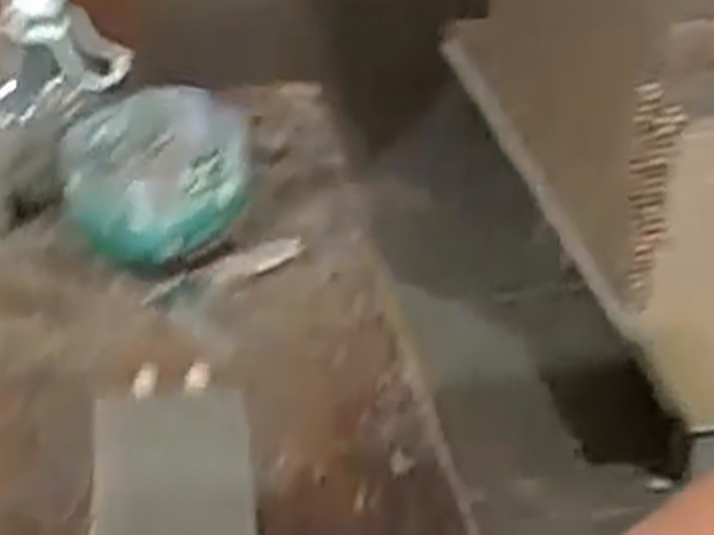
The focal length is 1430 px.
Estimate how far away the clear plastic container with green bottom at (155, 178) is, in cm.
84.4
